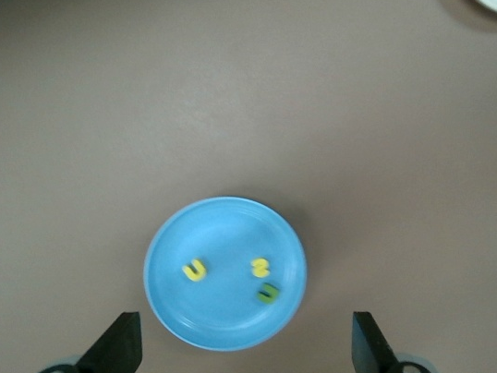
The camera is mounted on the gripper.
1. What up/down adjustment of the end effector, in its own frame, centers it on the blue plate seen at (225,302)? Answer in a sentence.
The TCP, moving up or down in the gripper's frame to center on the blue plate seen at (225,302), needs to go 4.6 inches down.
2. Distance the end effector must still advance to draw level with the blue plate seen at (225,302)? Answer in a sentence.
Measured along the approach axis, the fingertips are short of the blue plate by 11.5 inches.
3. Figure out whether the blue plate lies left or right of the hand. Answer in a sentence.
To bring the tool in line with the blue plate, nudge it left.
